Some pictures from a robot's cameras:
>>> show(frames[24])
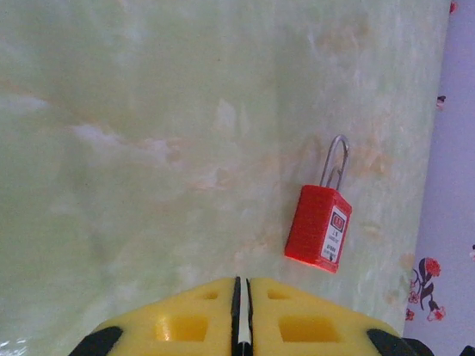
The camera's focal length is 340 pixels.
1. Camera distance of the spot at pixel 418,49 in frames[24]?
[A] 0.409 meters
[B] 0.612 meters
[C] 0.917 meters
[A] 0.409 meters
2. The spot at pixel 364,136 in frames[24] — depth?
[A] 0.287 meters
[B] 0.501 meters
[A] 0.287 meters
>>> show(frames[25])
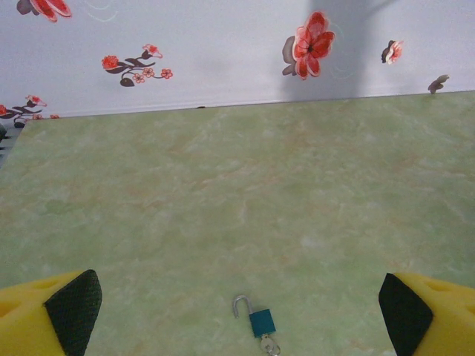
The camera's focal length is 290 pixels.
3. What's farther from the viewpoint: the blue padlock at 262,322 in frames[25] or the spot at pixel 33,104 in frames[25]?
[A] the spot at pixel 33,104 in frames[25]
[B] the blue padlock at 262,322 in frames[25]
[A] the spot at pixel 33,104 in frames[25]
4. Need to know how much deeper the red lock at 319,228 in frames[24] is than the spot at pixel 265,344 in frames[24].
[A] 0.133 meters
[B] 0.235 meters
[A] 0.133 meters
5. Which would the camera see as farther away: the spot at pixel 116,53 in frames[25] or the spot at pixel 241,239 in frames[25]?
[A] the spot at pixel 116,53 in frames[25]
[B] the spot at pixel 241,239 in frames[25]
[A] the spot at pixel 116,53 in frames[25]
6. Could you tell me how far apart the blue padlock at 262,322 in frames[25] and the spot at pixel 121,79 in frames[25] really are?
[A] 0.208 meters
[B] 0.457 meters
[B] 0.457 meters
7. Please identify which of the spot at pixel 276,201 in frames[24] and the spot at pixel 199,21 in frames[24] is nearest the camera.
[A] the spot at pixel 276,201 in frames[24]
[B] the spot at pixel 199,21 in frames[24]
[B] the spot at pixel 199,21 in frames[24]
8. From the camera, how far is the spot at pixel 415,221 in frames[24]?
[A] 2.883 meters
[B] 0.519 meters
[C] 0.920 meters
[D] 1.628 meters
[B] 0.519 meters
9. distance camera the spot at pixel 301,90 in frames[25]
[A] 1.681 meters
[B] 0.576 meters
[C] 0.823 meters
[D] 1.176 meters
[B] 0.576 meters
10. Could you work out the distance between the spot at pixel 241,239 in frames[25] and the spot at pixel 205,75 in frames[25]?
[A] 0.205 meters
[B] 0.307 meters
[B] 0.307 meters
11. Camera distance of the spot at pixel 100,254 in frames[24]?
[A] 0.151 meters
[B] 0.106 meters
[B] 0.106 meters
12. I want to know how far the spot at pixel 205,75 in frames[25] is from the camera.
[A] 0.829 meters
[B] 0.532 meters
[B] 0.532 meters
